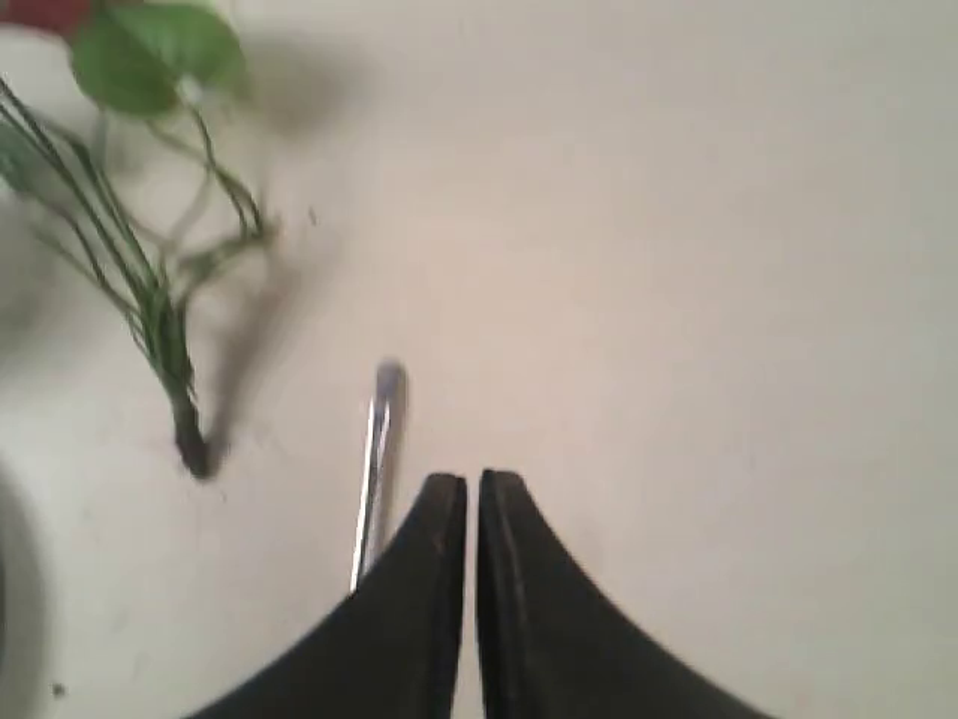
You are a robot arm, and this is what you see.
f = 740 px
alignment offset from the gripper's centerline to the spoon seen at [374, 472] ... 4.5 cm to the left, 11.1 cm down
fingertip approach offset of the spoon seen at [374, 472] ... 19.8 cm
